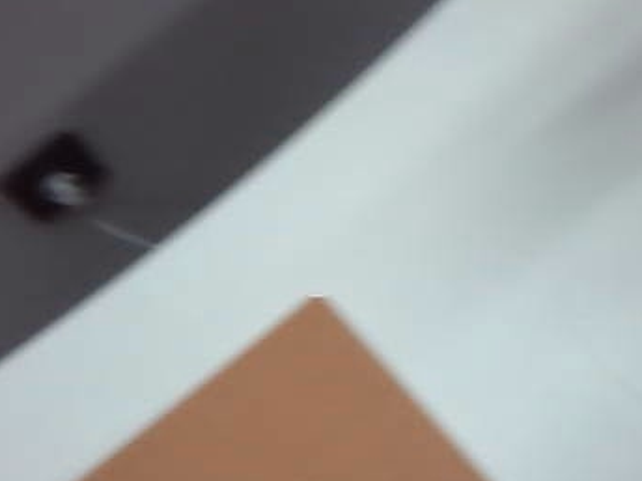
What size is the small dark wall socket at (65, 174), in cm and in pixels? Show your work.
Actual span ≈ 8.7 cm
Edges: (23, 209), (92, 153)
Span in the image = √((92 - 23)² + (209 - 153)²) = 89 px
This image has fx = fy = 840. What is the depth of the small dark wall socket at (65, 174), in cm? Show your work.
Distance = focal length × actual span / span in the image = 840 × 8.7 / 89 = 82.1 cm
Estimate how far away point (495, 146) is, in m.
0.446
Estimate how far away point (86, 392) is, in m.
0.417
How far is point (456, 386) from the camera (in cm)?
40.2
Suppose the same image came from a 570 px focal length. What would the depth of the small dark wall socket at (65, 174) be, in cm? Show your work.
Distance = focal length × actual span / span in the image = 570 × 8.7 / 89 = 55.7 cm
